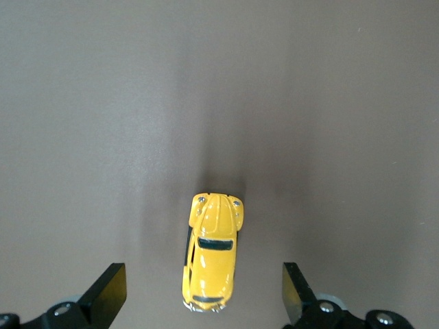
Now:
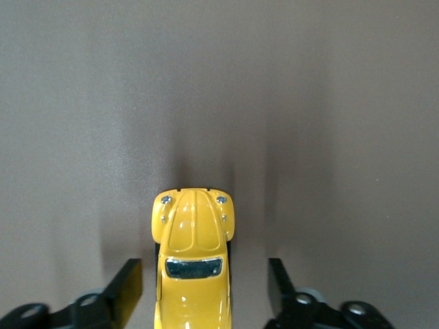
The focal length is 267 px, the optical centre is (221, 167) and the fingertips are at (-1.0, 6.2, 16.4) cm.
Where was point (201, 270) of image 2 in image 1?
[219, 246]
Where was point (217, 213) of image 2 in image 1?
[232, 211]
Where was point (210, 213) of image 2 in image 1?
[229, 211]
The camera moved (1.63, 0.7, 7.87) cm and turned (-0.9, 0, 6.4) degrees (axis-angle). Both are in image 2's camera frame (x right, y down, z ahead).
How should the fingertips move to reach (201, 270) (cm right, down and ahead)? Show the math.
Same point in image 1: (219, 246)
Lens distortion: small
Corrected for the turn = (219, 246) rotated by (0.9, 0, -6.4) degrees = (228, 241)
Disparity in y = 241 - 270 = -29 px
Pixels from centre = 241 - 167 = 74 px
Depth = (focal length × move down - pixels from centre × move ahead) / disparity = (267 × 0.7 - 74 × 7.87) / (-29) = (186.9 - 582.38) / (-29) = -395.48 / (-29) = 13.6 cm
Right of the camera = (x - centre x) × depth / focal length = (201 - 221) × 13.6 / 267 = -1.0 cm
Down from the camera = (y - centre y) × depth / focal length = (270 - 167) × 13.6 / 267 = 5.2 cm
Offset = (right, down, depth) - fingertips = (-1.0, 5.2, 13.6) - (-1.0, 6.2, 16.4) = (0.0, -1.0, -2.8) cm
Is that point where the fingertips would close? maybe
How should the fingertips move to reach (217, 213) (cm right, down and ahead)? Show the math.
Same point in image 1: (232, 211)
Lens distortion: small
Corrected for the turn = (232, 211) rotated by (0.9, 0, -6.4) degrees = (237, 205)
Disparity in x = 237 - 217 = 20 px
Pixels from centre = 237 - 221 = 16 px
Depth = (focal length × move right - pixels from centre × move ahead) / disparity = (267 × 1.63 - 16 × 7.87) / 20 = (435.21 - 125.92) / 20 = 309.29 / 20 = 15.5 cm
Right of the camera = (x - centre x) × depth / focal length = (217 - 221) × 15.5 / 267 = -0.2 cm
Down from the camera = (y - centre y) × depth / focal length = (213 - 167) × 15.5 / 267 = 2.7 cm
Offset = (right, down, depth) - fingertips = (-0.2, 2.7, 15.5) - (-1.0, 6.2, 16.4) = (0.8, -3.5, -0.9) cm
Is that point where the fingertips would close? no
